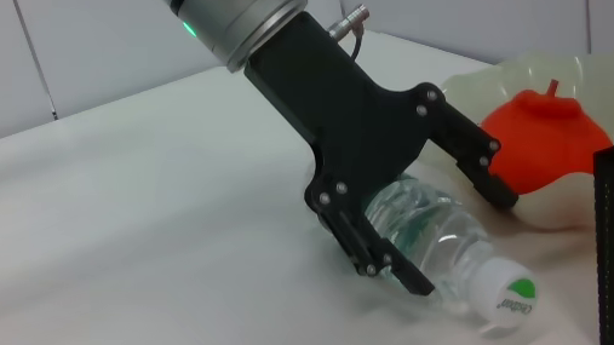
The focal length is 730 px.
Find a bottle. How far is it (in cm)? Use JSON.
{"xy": [420, 219], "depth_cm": 40.0}
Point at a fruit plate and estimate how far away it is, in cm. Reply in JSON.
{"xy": [598, 80], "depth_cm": 56.3}
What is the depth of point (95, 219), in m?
0.61
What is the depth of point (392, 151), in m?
0.38
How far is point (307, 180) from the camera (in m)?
0.59
